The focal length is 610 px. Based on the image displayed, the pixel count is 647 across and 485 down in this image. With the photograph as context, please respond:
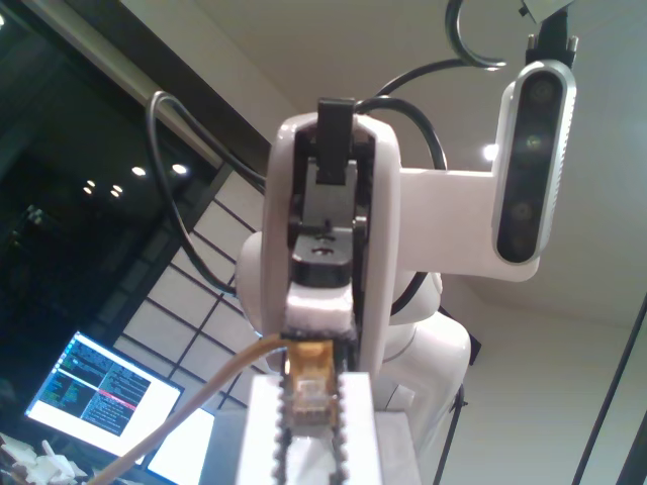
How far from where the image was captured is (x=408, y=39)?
6.839ft

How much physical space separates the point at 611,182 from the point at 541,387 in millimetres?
1319

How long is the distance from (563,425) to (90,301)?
223.6 cm

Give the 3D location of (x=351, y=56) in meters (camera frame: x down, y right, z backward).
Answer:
(-0.709, 0.099, -2.297)

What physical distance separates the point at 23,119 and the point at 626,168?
2.324 meters

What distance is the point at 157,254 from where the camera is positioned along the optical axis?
2.448 meters

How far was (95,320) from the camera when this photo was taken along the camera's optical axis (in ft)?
8.033

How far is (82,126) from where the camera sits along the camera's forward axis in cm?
263.9

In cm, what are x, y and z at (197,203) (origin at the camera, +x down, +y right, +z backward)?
(-18.9, -55.0, -266.9)

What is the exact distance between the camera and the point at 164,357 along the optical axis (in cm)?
228.5

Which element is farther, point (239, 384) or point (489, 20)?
point (239, 384)

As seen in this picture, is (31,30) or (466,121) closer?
(466,121)

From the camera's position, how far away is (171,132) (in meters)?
2.774

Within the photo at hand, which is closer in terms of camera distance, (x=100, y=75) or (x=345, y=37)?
(x=345, y=37)

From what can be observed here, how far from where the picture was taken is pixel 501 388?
3.326 m

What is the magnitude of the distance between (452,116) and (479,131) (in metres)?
0.117

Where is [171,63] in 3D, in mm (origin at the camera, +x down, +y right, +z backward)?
(-743, -619, -2504)

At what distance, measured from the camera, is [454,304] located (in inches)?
142.02

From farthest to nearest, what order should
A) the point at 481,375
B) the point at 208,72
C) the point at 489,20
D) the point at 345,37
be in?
1. the point at 481,375
2. the point at 208,72
3. the point at 345,37
4. the point at 489,20

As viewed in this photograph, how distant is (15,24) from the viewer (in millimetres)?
2531

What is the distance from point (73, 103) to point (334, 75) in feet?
3.668

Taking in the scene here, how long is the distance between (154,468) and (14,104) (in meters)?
1.557

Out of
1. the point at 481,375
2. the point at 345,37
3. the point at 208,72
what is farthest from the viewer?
the point at 481,375
